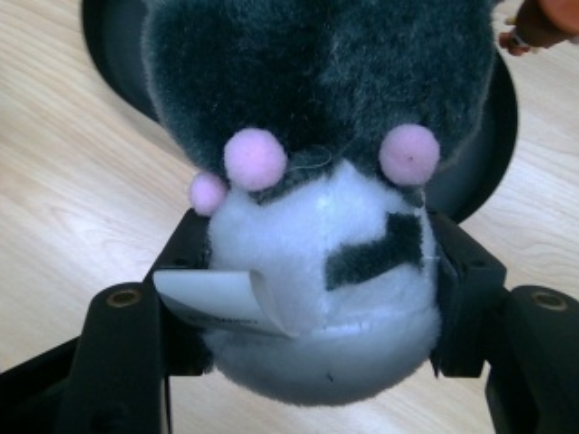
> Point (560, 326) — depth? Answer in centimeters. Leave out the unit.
6.2
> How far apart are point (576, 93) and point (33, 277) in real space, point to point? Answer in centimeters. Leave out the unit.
39.9
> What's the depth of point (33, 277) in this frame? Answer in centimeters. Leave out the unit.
27.8
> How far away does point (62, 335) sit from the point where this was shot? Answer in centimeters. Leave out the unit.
27.6
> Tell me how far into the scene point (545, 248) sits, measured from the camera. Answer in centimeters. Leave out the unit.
26.7
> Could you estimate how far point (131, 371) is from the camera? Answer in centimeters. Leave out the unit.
5.2
